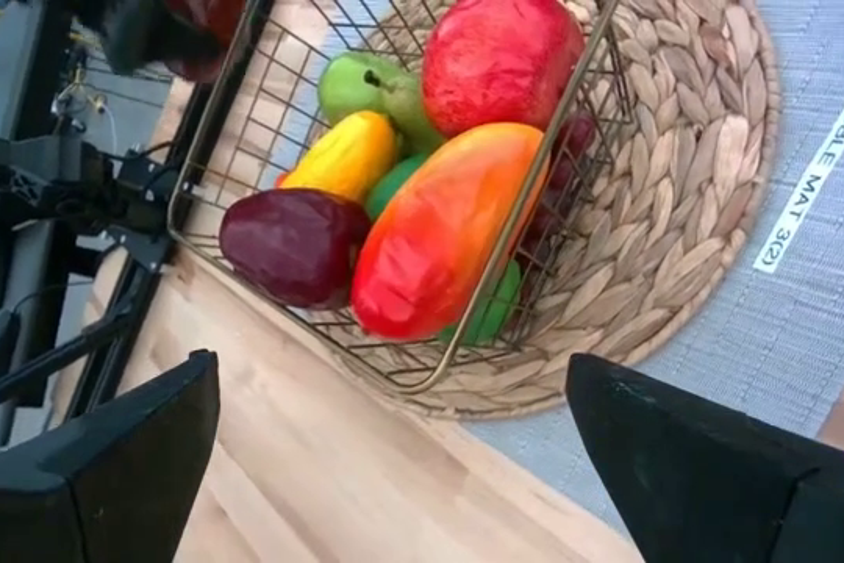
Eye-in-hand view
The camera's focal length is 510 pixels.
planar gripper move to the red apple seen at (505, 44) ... Right by 6 centimetres / up by 8 centimetres
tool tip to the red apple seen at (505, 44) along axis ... 17 centimetres
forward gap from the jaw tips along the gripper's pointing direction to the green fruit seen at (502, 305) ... 15 centimetres
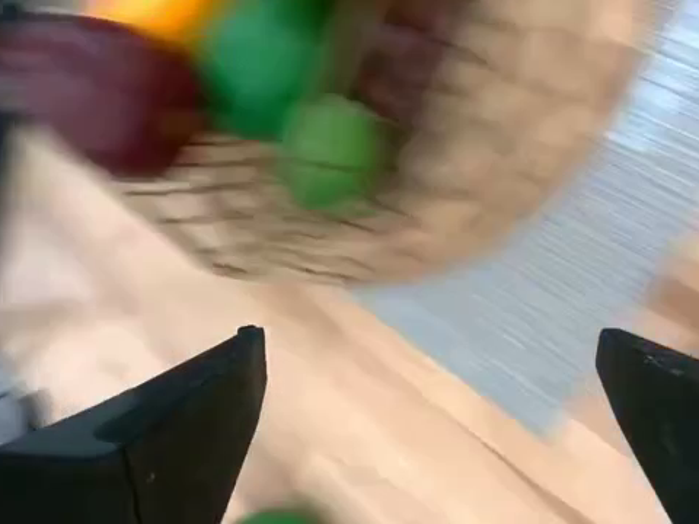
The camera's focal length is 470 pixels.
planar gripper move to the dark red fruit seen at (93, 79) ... Left by 14 centimetres / up by 6 centimetres
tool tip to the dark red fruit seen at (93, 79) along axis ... 11 centimetres
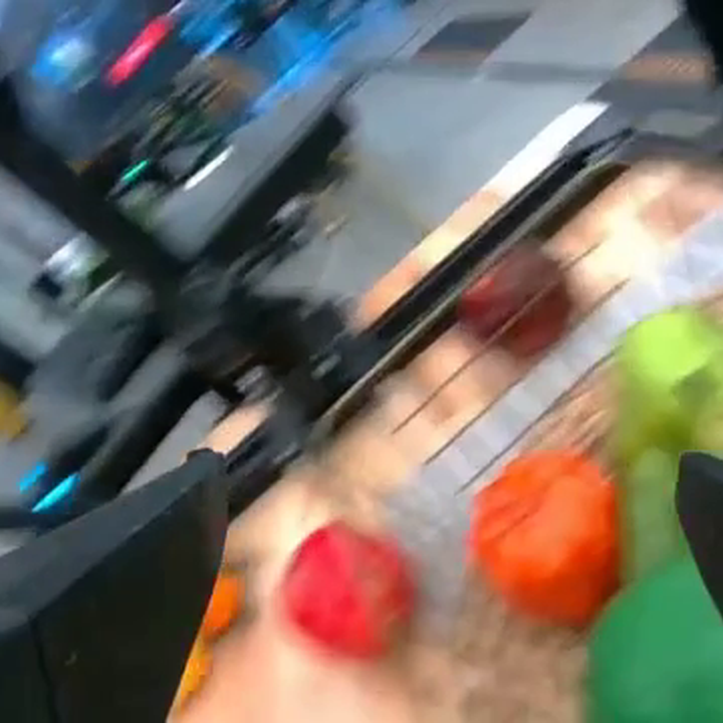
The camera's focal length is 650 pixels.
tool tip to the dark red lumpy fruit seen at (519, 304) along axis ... 34 centimetres
